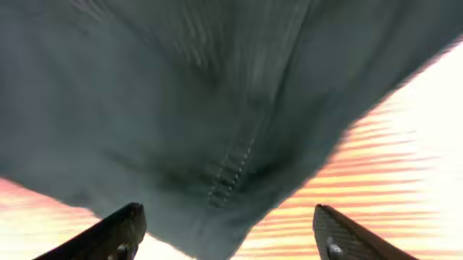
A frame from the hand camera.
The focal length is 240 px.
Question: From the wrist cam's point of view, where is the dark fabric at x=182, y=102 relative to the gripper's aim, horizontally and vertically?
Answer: 2.5 cm left, 3.2 cm up.

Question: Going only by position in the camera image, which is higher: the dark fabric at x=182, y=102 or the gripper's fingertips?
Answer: The dark fabric at x=182, y=102.

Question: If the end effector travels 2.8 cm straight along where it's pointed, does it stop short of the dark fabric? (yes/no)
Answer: Yes.

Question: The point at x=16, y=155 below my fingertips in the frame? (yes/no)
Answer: No.

